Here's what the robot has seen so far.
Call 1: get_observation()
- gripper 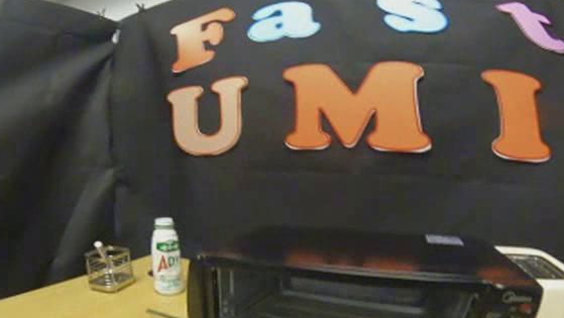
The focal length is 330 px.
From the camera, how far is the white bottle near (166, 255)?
~0.671 m
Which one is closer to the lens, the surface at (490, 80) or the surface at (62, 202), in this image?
the surface at (490, 80)
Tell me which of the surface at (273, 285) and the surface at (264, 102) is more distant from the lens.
the surface at (264, 102)
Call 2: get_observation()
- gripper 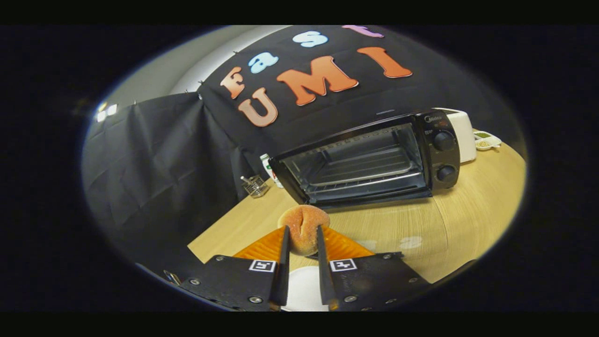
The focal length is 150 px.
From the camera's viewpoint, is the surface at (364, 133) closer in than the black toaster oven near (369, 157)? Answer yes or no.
yes
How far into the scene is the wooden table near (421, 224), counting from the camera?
~0.186 m
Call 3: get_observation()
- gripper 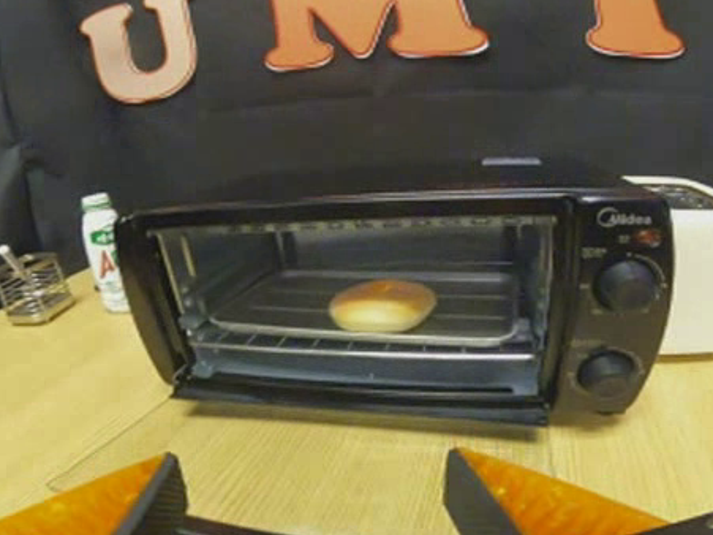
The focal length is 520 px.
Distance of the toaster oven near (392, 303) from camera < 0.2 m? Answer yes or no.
no
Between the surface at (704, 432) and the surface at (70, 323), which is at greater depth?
the surface at (70, 323)
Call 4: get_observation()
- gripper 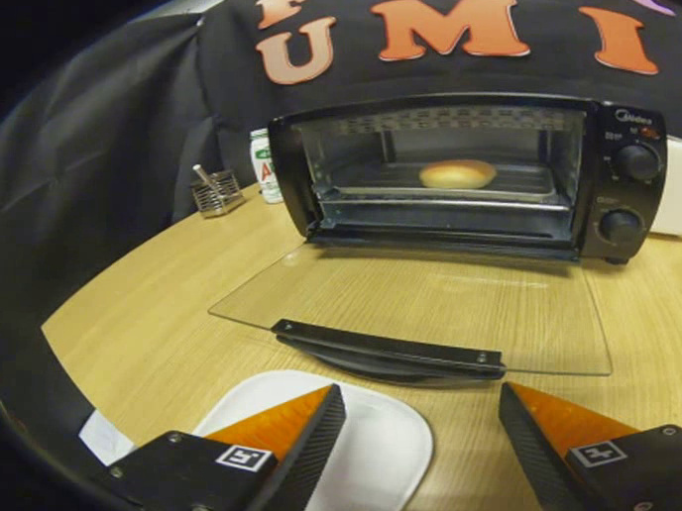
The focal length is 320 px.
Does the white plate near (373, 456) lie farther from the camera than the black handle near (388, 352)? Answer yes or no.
no
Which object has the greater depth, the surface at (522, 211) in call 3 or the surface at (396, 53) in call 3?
the surface at (396, 53) in call 3
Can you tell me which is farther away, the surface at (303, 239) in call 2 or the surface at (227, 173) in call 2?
the surface at (227, 173) in call 2
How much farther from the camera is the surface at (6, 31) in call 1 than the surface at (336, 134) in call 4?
0.407 m
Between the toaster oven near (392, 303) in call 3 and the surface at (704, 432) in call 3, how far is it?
~0.256 m
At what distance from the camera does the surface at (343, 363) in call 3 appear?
~0.384 m
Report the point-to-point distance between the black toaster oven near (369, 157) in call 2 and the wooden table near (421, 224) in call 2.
~0.267 m
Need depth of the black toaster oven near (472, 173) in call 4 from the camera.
~0.300 m
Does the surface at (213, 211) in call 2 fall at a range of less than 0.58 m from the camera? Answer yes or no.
no
